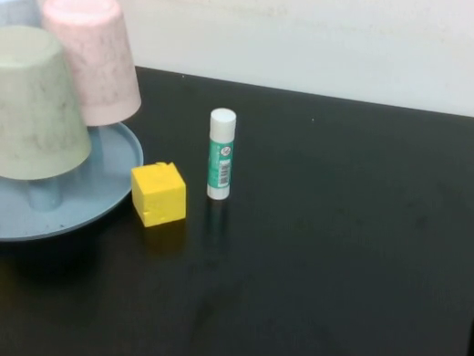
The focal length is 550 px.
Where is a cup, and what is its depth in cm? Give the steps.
Pixel: (36, 102)
Opposite edges: (45, 31), (45, 178)
Size in the image = 178 - 31 = 147 px
Physical size ~ 8.0 cm
Depth = focal length * physical size / size in the image = 550 * 8.0 / 147 = 29.9 cm
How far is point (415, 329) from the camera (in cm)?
35.1
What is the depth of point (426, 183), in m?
0.468
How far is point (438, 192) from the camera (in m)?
0.462
